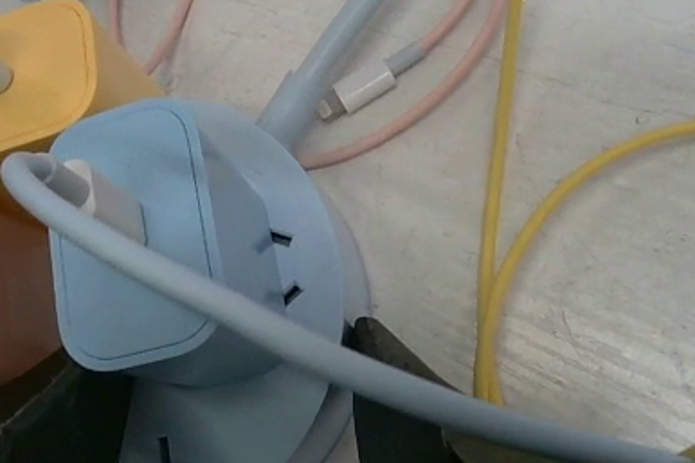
Q1. Taking x to grow rightward, would the offset dx = x_centre - x_object for the socket be negative or positive?
A1. Positive

Q2. Someone sharing the camera's viewpoint is told to glance toward the socket. With 12 o'clock straight ahead, should they glance nearer 9 o'clock or 3 o'clock?
A2. 9 o'clock

